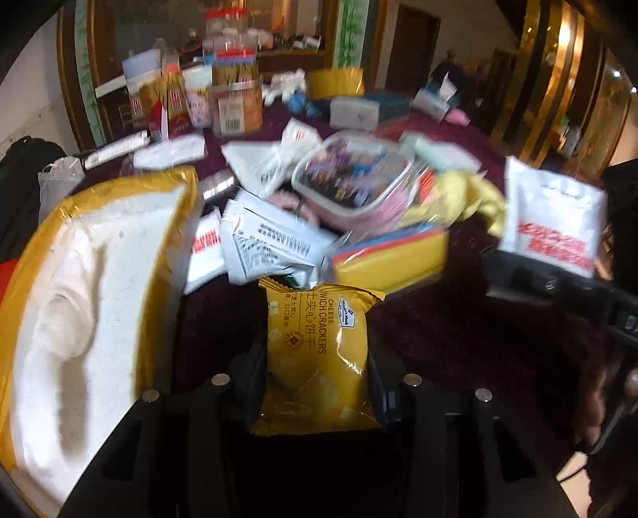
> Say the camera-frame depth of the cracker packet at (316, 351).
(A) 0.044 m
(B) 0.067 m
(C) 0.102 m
C
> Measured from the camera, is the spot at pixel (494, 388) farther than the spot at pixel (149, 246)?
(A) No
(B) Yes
A
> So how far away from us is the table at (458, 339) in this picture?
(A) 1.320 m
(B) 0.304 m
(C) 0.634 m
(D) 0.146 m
D
